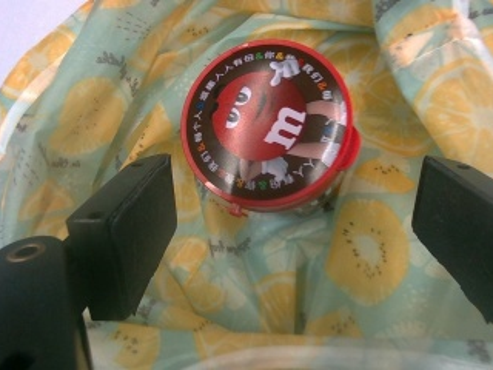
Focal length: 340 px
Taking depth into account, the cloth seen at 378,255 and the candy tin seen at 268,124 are eight centimetres apart.
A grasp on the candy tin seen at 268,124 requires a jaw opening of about six centimetres.
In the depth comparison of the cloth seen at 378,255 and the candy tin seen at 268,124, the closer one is the candy tin.
